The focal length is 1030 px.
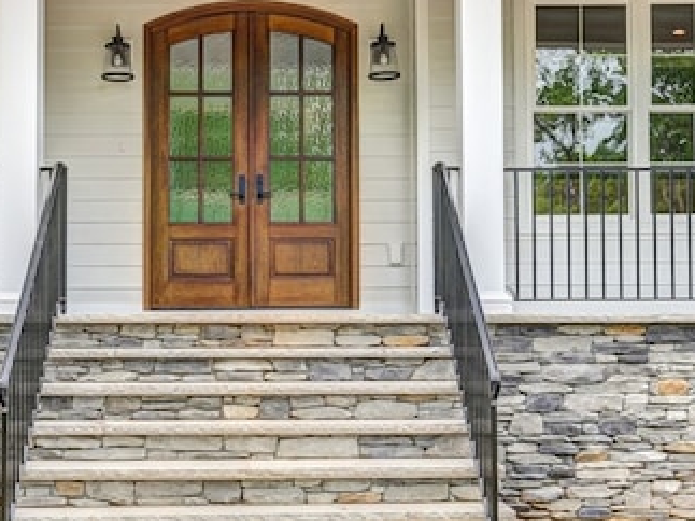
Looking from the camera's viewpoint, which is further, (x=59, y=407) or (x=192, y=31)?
(x=192, y=31)

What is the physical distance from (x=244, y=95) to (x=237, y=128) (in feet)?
0.75

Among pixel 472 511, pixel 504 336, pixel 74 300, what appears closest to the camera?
pixel 472 511

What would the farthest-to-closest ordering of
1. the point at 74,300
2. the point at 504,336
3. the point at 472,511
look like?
the point at 74,300 > the point at 504,336 > the point at 472,511

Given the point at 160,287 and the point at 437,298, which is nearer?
the point at 437,298

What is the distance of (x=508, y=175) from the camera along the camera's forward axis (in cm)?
720

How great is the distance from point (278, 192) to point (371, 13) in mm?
1402

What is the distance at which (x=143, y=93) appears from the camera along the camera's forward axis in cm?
713

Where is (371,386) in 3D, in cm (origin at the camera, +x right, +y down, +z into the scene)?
(11, 62, 508)

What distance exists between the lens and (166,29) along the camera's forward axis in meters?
7.20

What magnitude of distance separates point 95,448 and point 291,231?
110 inches

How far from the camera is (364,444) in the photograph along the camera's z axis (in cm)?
483

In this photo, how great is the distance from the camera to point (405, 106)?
7.27 meters

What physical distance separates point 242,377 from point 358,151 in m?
2.51

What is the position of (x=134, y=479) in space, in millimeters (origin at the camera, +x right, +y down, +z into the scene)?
(-936, 960, 4449)

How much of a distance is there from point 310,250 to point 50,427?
2.84 meters

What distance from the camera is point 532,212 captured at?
276 inches

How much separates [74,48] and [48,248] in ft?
7.60

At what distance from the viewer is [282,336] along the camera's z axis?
542 cm

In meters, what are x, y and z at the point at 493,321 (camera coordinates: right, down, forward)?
(0.77, 0.33, 5.54)

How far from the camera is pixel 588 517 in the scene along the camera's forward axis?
221 inches

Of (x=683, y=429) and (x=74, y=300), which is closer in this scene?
(x=683, y=429)

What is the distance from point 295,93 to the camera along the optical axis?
7.26 m
